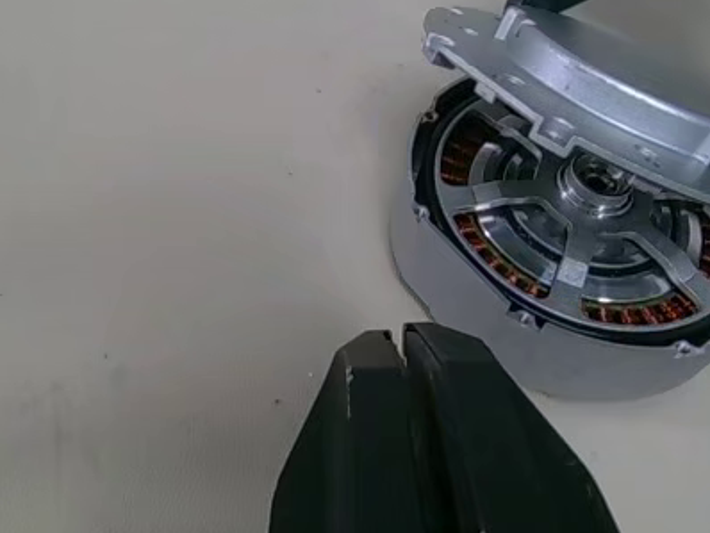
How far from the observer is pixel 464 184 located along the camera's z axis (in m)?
0.16

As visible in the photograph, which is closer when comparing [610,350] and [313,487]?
[313,487]

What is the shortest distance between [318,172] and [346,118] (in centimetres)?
2.2

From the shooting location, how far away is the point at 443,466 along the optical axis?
0.07 meters

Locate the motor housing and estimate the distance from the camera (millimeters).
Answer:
(455,264), 153 millimeters

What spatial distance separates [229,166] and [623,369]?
104 millimetres

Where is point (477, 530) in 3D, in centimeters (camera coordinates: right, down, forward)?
(1.0, 2.2, 6.0)

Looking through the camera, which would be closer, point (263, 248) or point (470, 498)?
point (470, 498)

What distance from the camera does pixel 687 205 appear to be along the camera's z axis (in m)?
0.16

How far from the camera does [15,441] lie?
0.419 ft

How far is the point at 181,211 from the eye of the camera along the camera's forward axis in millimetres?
165

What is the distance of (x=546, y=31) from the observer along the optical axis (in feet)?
0.48

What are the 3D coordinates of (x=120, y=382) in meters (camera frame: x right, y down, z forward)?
(-0.047, 0.023, 0.138)

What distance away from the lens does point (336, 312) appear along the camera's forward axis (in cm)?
16.3

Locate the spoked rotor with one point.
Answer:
[589, 220]

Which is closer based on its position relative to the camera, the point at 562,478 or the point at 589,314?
the point at 562,478

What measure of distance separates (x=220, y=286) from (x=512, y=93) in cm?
7.4

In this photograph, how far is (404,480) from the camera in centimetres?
6.5

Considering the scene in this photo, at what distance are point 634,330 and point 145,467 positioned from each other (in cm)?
10.2
